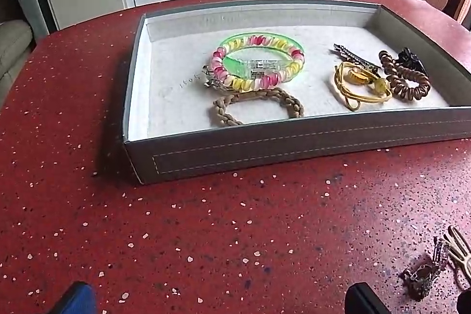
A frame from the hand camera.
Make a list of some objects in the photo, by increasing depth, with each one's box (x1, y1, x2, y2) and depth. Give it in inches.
1. brown braided bracelet: [214, 88, 304, 126], 7.7 in
2. colorful beaded bracelet: [210, 33, 305, 92], 8.0 in
3. brown braided bracelet: [379, 50, 431, 102], 8.2 in

